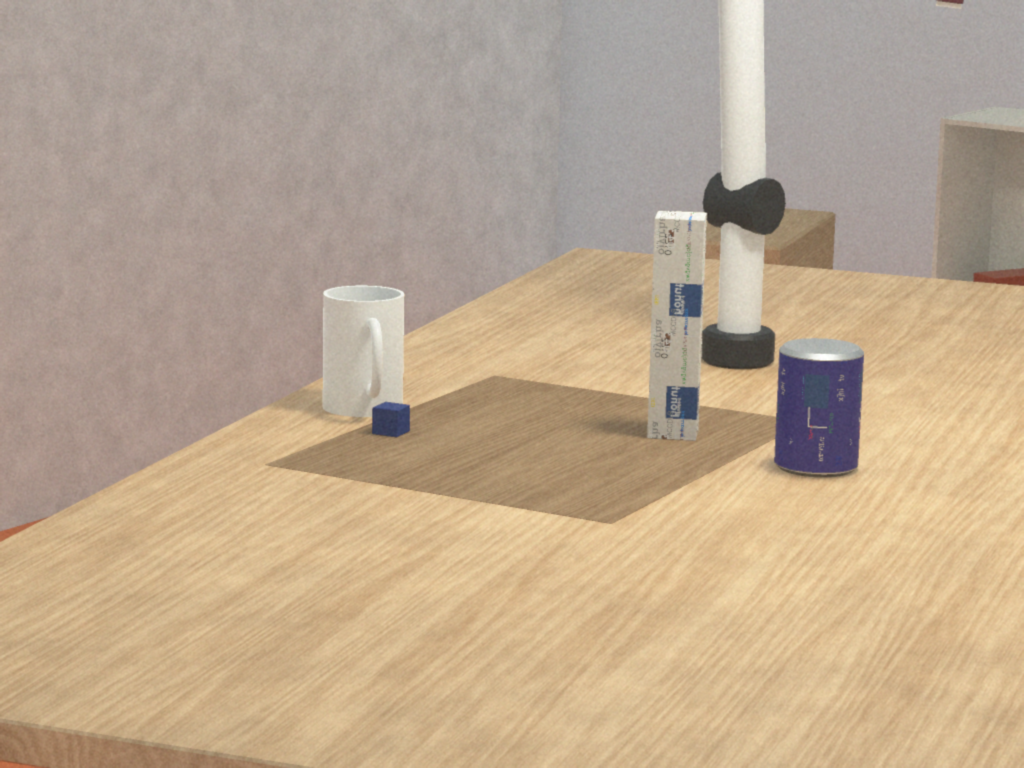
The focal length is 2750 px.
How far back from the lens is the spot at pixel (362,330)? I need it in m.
2.55 m
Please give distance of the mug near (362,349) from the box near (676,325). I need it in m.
0.30 m
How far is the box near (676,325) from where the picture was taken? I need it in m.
2.49 m
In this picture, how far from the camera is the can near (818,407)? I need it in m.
2.38 m
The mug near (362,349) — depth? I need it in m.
2.56 m
